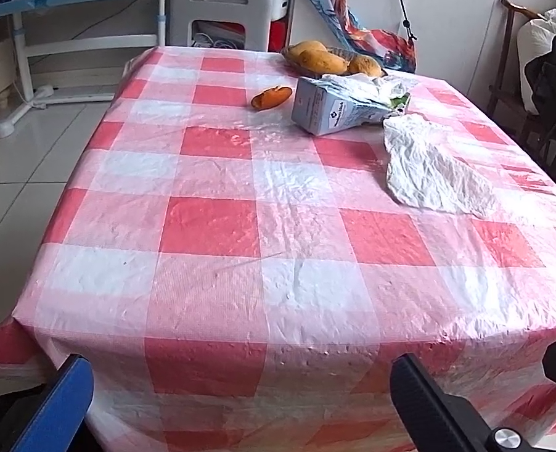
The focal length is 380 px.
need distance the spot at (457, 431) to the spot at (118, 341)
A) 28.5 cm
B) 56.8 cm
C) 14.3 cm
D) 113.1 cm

C) 14.3 cm

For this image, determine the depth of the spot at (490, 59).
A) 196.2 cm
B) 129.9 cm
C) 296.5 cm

B) 129.9 cm

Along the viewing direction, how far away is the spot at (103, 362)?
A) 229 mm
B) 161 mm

B) 161 mm

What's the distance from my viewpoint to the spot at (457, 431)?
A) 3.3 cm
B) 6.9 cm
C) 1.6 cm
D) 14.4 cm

B) 6.9 cm

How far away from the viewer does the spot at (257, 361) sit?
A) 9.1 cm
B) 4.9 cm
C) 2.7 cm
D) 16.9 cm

D) 16.9 cm

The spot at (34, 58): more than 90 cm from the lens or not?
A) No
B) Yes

B) Yes

